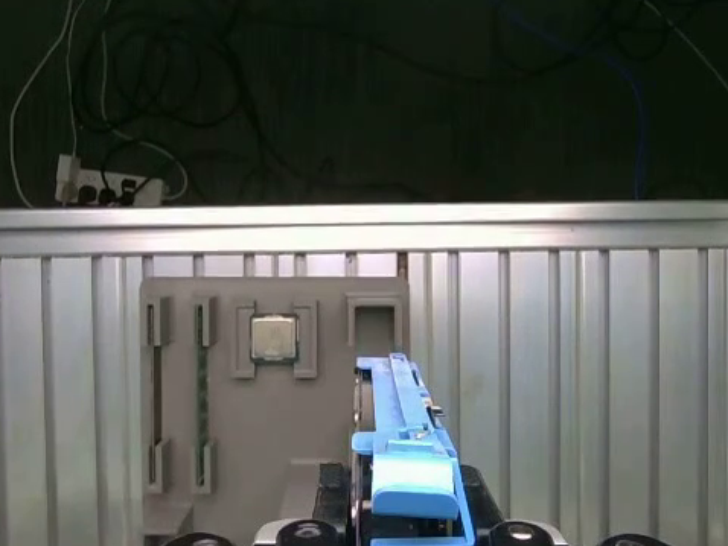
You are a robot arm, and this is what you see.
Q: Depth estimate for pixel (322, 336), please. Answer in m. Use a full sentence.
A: Looking through the camera, pixel (322, 336) is about 0.465 metres away.
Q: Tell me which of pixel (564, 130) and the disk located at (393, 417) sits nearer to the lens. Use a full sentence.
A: Depth-wise, of pixel (564, 130) and the disk located at (393, 417), the nearer is the disk located at (393, 417).
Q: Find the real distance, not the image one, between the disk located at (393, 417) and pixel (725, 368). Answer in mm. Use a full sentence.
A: The segment joining the disk located at (393, 417) and pixel (725, 368) has a length of 418 millimetres.
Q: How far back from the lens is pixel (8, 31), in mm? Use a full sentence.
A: Along the camera's viewing axis, pixel (8, 31) is 1296 millimetres out.
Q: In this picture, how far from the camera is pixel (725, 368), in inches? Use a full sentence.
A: In this image, the depth of pixel (725, 368) is roughly 19.0 inches.
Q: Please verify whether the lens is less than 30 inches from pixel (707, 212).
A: yes
